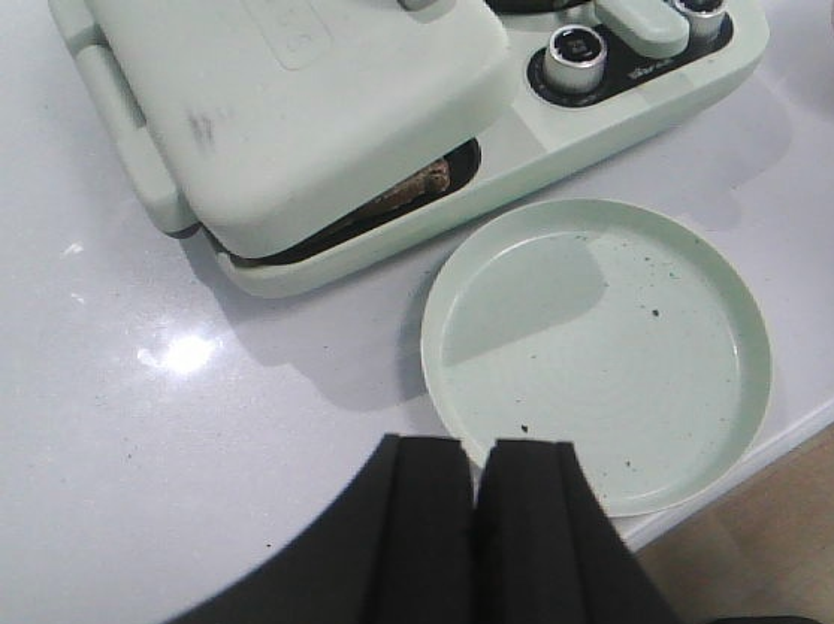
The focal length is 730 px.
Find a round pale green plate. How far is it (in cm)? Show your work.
Position in the image: (586, 321)
Endpoints: (432, 288), (765, 413)
Apparent size = √((765 − 432)² + (413 − 288)²) = 356 px
Actual size ≈ 18.5 cm
Depth = focal length × actual size ÷ apparent size = 730 × 18.5 ÷ 356 = 37.9 cm
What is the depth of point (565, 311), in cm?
41.2
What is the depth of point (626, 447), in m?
0.378
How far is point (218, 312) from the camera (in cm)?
41.0
